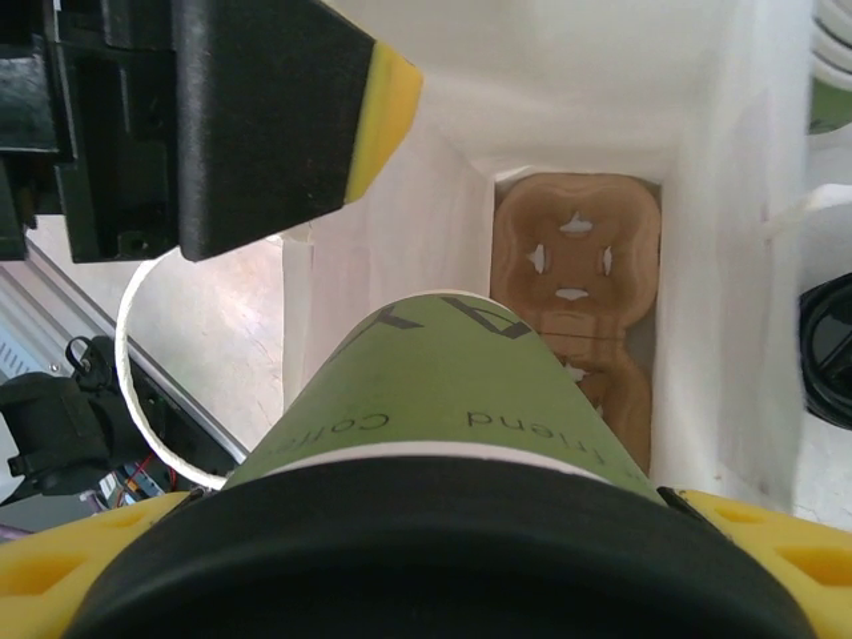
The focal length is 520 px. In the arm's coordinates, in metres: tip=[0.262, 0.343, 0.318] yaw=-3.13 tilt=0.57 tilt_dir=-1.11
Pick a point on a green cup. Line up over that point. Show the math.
Green cup: at (439, 386)
Where the gripper would land: (428, 518)
Offset right in the picture ≈ 0.005 m
Offset up in the picture ≈ 0.024 m
Picture right, in the arm's axes = (cos(yaw), sin(yaw)) = (cos(-3.13), sin(-3.13)) = (-1.000, -0.012)
Picture up, in the arm's axes = (-sin(yaw), cos(yaw)) = (0.012, -1.000)
Move = offset right · picture right + offset up · picture up = 0.005 · (-1.000, -0.012) + 0.024 · (0.012, -1.000) = (-0.005, -0.024) m
Goal = tip + move = (0.262, 0.343) + (-0.005, -0.024) = (0.257, 0.319) m
Distance to move = √((-0.005)² + (-0.024)²) = 0.025 m
Lined up before the move (within 0.02 m)? 0.025 ≥ 0.02, so no
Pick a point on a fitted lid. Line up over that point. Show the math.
Fitted lid: at (400, 573)
Where the gripper would land: (428, 518)
Offset right in the picture ≈ 0.009 m, ignoring height (the point only appears left of the landing spot because of the viewpoint)
Offset up in the picture ≈ 0.008 m, ignoring height (the point only appears below the landing spot because of the viewpoint)
Picture right, in the arm's axes = (cos(yaw), sin(yaw)) = (cos(-3.13), sin(-3.13)) = (-1.000, -0.012)
Picture up, in the arm's axes = (-sin(yaw), cos(yaw)) = (0.012, -1.000)
Move = offset right · picture right + offset up · picture up = 0.009 · (-1.000, -0.012) + 0.008 · (0.012, -1.000) = (-0.009, -0.008) m
Goal = tip + move = (0.262, 0.343) + (-0.009, -0.008) = (0.253, 0.335) m
Distance to move = √((-0.009)² + (-0.008)²) = 0.012 m
Lined up before the move (within 0.02 m)? 0.012 < 0.02, so yes
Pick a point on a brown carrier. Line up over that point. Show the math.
Brown carrier: at (573, 253)
Where the gripper would land: (428, 518)
Offset right in the picture ≈ 0.027 m
Offset up in the picture ≈ 0.091 m
Picture right, in the arm's axes = (cos(yaw), sin(yaw)) = (cos(-3.13), sin(-3.13)) = (-1.000, -0.012)
Picture up, in the arm's axes = (-sin(yaw), cos(yaw)) = (0.012, -1.000)
Move = offset right · picture right + offset up · picture up = 0.027 · (-1.000, -0.012) + 0.091 · (0.012, -1.000) = (-0.026, -0.091) m
Goal = tip + move = (0.262, 0.343) + (-0.026, -0.091) = (0.236, 0.252) m
Distance to move = √((-0.026)² + (-0.091)²) = 0.095 m
Lined up before the move (within 0.02 m)? 0.095 ≥ 0.02, so no
